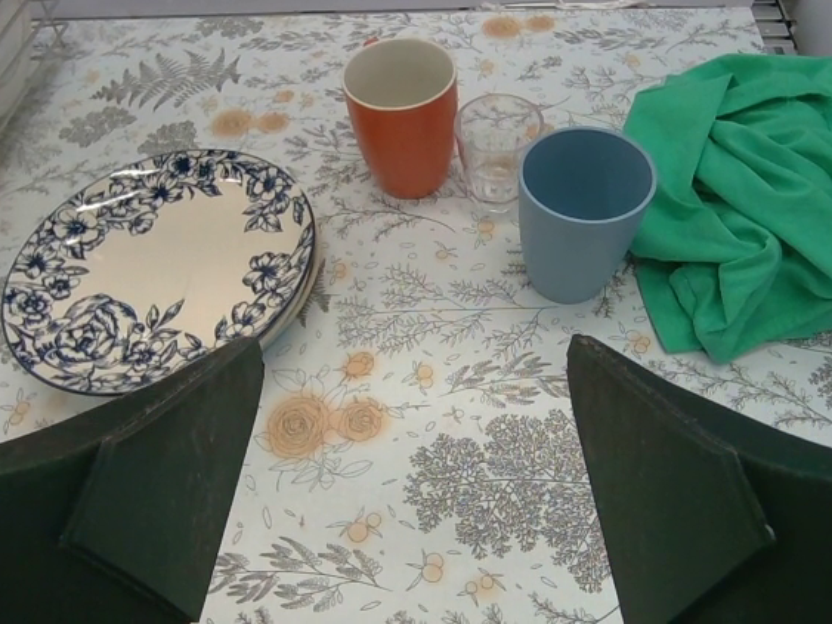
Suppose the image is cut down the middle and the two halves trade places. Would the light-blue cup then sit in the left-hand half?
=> yes
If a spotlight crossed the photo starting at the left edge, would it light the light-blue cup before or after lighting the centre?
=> after
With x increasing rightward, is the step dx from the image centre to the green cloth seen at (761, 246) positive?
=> yes
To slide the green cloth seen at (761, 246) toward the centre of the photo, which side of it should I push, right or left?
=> right
